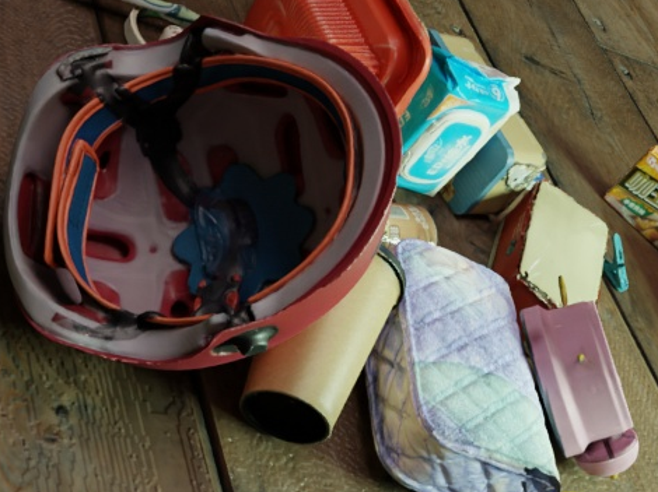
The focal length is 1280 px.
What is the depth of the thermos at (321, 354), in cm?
84.6
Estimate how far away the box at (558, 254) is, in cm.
110.7
